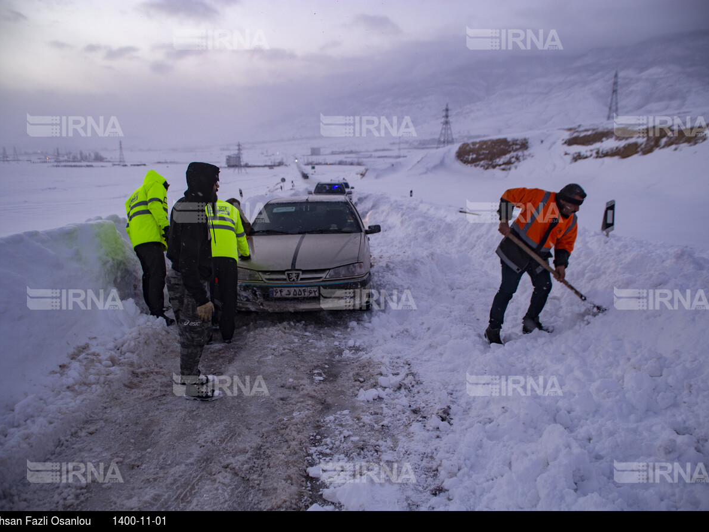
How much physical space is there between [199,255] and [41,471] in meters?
1.70

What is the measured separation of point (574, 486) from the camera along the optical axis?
6.92ft

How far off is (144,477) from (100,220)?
153 inches

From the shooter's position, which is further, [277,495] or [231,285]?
[231,285]

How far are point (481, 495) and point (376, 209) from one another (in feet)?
41.6

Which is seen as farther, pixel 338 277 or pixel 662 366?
pixel 338 277

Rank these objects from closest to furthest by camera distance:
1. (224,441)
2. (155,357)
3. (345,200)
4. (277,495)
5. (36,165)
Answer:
(277,495) → (224,441) → (155,357) → (345,200) → (36,165)

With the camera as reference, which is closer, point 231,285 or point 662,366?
point 662,366

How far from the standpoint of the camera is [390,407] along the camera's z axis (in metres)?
3.10

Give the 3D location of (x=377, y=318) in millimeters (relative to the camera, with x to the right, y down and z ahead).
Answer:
(313, 705, 4900)

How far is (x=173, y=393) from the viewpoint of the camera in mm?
3285

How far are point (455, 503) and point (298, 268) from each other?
2.99 m

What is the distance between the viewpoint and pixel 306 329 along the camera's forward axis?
4648 millimetres

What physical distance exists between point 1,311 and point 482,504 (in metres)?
4.06

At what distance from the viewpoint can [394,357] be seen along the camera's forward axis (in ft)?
12.9

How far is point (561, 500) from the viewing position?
6.63 ft

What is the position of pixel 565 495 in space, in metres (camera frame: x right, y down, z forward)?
(1.19, 1.30, 2.03)

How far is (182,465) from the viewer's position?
2449 mm

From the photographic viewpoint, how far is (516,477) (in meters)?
2.18

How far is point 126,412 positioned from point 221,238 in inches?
71.9

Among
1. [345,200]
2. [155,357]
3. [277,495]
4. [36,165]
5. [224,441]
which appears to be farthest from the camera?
[36,165]

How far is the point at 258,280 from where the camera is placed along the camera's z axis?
4466 millimetres

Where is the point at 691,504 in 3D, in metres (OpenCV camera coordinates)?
(1.88, 1.33, 1.99)
